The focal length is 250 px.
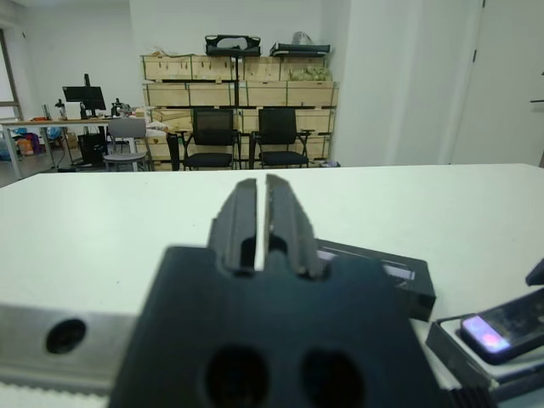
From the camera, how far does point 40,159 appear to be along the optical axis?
3383 mm

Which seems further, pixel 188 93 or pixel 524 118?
pixel 188 93

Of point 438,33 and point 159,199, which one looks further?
point 438,33

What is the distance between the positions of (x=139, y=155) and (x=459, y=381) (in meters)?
2.56

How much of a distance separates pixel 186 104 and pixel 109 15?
7.016 ft

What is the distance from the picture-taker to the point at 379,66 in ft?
7.15

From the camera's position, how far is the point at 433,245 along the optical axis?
30.4cm

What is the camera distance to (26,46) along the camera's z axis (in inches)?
136.18

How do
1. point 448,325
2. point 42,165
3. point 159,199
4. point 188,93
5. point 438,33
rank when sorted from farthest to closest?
1. point 42,165
2. point 188,93
3. point 438,33
4. point 159,199
5. point 448,325

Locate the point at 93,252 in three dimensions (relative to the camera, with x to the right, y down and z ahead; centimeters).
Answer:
(-19.2, 5.5, 29.1)

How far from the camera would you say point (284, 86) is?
2522mm

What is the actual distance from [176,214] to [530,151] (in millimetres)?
2294

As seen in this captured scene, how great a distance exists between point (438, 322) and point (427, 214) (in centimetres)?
26.3

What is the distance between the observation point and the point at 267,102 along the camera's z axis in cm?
258.0

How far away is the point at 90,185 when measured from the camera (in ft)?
1.67

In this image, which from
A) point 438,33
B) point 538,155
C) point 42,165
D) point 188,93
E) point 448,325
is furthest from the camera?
point 42,165

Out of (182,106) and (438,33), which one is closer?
(438,33)

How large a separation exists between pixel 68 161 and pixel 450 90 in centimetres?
432.2

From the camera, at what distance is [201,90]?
257.2 centimetres

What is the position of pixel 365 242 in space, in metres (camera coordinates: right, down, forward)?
(0.130, 0.046, 0.309)

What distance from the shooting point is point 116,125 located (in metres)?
2.40

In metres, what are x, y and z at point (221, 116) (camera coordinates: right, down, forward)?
(-0.366, -0.868, 2.426)

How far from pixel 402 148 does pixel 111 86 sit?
3.96 metres
